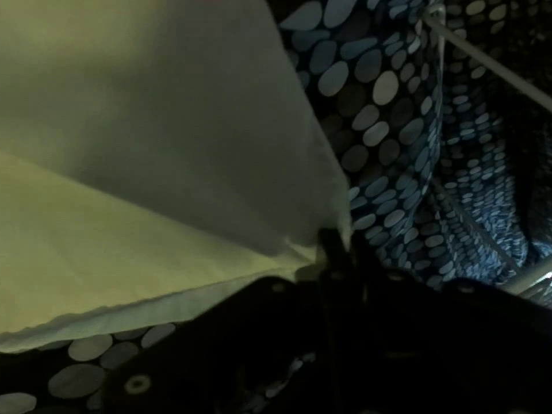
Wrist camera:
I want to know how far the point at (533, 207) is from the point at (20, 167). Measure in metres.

0.563 metres

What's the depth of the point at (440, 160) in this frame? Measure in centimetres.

Estimated at 44.2 centimetres.

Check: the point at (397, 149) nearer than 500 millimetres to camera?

yes

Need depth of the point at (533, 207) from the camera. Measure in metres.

I'd estimate 0.536 metres.

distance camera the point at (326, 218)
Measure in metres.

Roughly 0.176 metres.

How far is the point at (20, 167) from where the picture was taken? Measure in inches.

About 6.3 inches.

